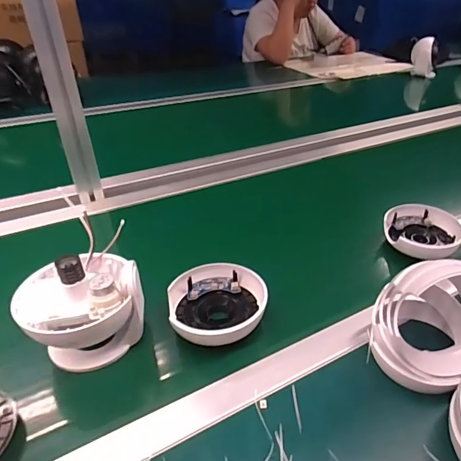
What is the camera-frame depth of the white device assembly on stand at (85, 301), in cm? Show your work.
Opposite edges: (83, 211), (83, 372)
Actual size parallel to the image plane ≈ 17.5 cm
Size in the image = 372 − 211 = 161 px
Focal length ≈ 400 px
Distance from the camera = focal length × actual size ÷ size in the image = 400 × 17.5 ÷ 161 = 43.5 cm
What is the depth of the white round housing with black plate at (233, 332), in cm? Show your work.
Opposite edges: (167, 298), (268, 298)
Actual size parallel to the image plane ≈ 11.9 cm
Size in the image = 268 − 167 = 101 px
Distance from the camera = focal length × actual size ÷ size in the image = 400 × 11.9 ÷ 101 = 47.1 cm
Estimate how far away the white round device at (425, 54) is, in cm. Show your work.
Opposite edges: (429, 36), (425, 78)
Actual size parallel to the image plane ≈ 15.9 cm
Size in the image = √((429 − 425)² + (78 − 36)²) = 42 px
Distance from the camera = focal length × actual size ÷ size in the image = 400 × 15.9 ÷ 42 = 151.4 cm
